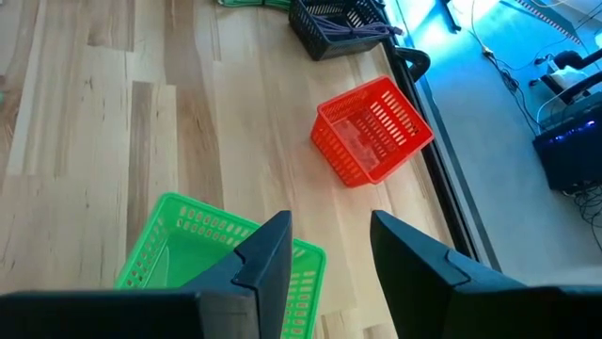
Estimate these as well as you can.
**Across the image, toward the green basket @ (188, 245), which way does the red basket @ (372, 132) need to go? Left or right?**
left

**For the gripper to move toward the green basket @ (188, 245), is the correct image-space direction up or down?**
down

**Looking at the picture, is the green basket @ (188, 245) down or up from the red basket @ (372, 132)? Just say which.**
down

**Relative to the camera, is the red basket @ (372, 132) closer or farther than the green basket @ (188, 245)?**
farther

